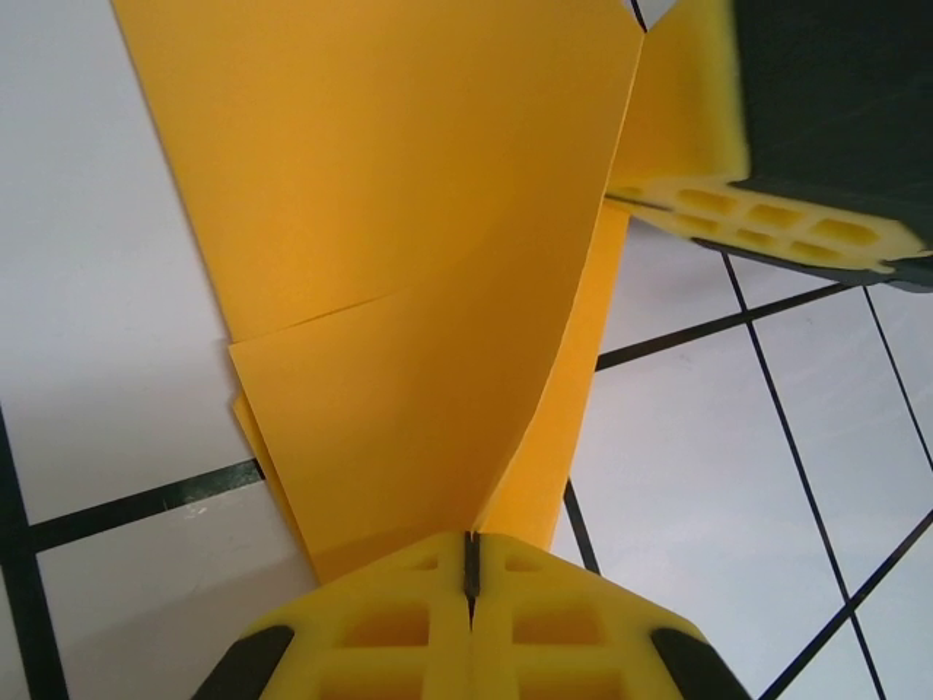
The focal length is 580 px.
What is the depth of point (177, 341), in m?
0.10
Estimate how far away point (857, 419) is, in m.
0.22
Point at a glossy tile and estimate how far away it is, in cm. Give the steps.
Pixel: (860, 448)
Edge pixels: (809, 306), (895, 544)
Size in the image = √((895 − 809)² + (544 − 306)²) = 253 px
Real size ≈ 9.4 cm
Depth = focal length × real size ÷ size in the image = 580 × 9.4 ÷ 253 = 21.5 cm
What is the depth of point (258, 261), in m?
0.11
